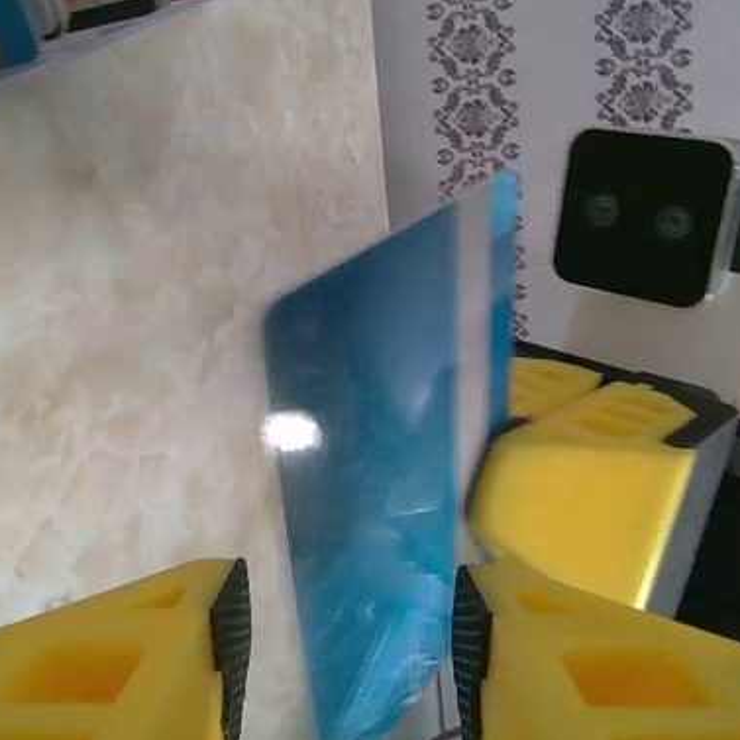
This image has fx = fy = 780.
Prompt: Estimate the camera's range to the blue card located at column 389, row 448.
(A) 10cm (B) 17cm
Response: A

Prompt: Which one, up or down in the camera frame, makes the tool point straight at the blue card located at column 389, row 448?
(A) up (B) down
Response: A

